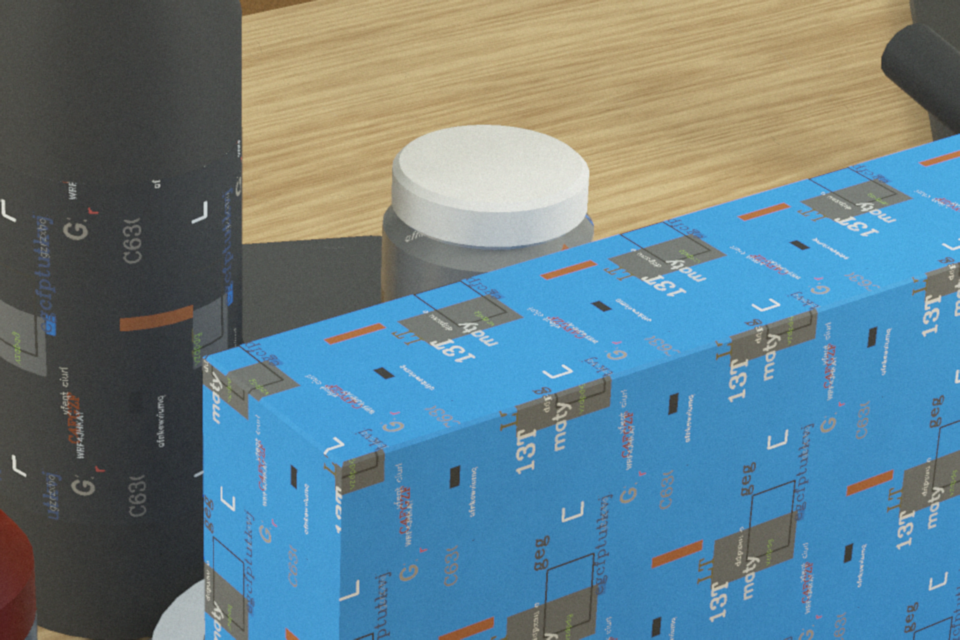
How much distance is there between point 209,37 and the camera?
2.687 feet

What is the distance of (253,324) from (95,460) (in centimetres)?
19.8

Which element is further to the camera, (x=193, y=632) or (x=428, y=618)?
(x=193, y=632)

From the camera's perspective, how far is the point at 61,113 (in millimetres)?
812

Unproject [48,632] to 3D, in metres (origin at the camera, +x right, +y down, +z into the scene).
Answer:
(-0.129, 0.093, 0.895)

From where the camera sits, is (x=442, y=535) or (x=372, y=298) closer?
(x=442, y=535)

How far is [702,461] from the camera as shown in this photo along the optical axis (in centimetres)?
68.1

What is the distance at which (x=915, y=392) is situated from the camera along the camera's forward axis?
0.716 m

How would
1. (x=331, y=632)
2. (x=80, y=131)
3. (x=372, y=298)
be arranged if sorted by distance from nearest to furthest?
(x=331, y=632) → (x=80, y=131) → (x=372, y=298)

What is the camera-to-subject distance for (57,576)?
34.81 inches

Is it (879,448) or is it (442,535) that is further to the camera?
(879,448)

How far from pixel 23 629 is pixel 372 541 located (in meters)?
0.142

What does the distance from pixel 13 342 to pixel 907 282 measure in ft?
0.923

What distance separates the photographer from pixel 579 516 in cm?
66.4

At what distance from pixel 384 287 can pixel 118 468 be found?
95 millimetres

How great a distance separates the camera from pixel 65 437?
2.823 ft

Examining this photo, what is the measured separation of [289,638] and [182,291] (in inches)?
8.33

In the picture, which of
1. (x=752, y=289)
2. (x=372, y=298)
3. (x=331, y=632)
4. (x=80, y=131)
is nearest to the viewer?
(x=331, y=632)

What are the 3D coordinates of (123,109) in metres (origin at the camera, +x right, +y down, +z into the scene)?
(-0.097, -0.057, 0.812)

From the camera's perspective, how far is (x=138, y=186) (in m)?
0.824

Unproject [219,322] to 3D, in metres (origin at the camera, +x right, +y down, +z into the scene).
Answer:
(-0.075, 0.001, 0.863)

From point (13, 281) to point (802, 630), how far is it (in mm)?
256

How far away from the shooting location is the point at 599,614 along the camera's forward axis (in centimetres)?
68.1
